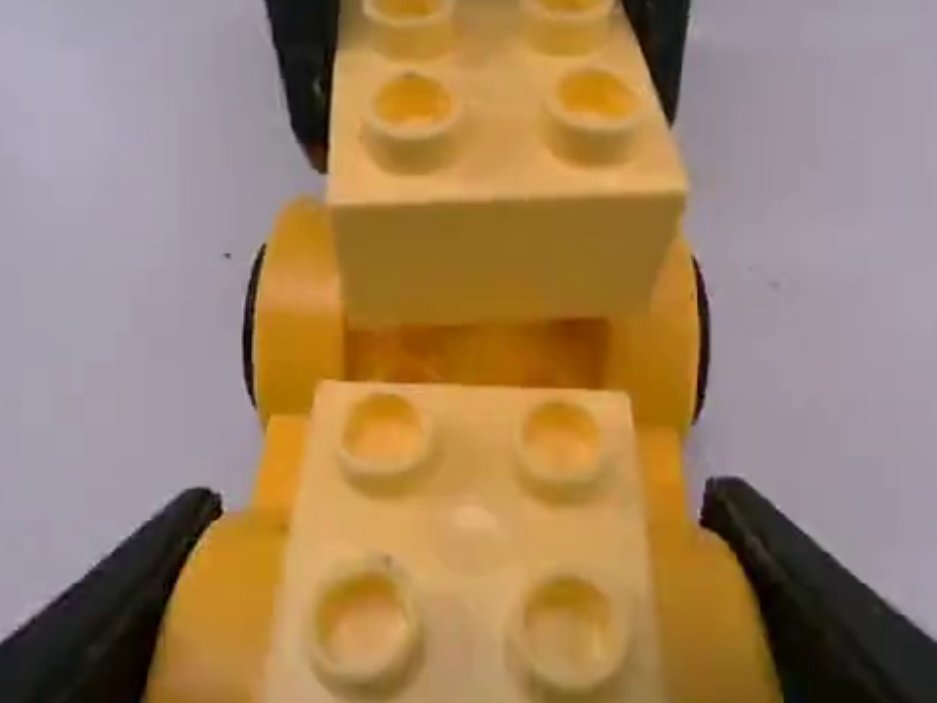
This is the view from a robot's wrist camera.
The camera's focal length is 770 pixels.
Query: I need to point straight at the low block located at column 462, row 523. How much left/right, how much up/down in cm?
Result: left: 0.1 and up: 2.2
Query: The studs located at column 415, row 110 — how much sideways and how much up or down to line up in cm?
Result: left: 0.6 and up: 5.1
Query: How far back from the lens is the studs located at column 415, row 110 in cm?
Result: 7.7
